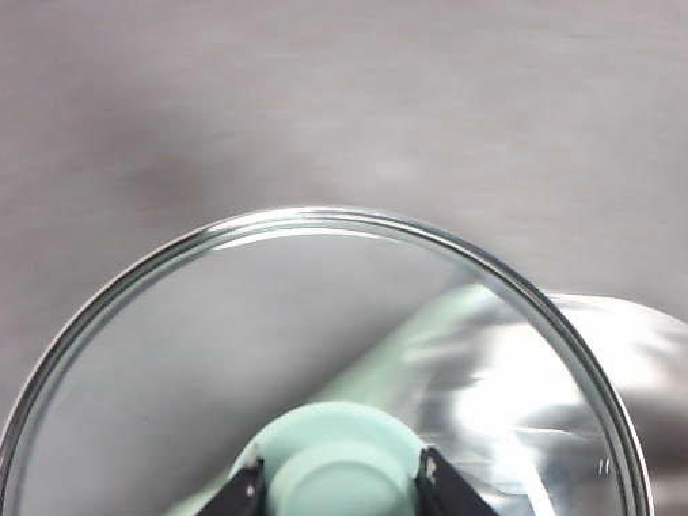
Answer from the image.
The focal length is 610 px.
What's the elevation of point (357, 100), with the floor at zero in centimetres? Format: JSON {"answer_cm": 0.0}
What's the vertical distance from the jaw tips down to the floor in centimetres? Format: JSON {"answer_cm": 24.2}
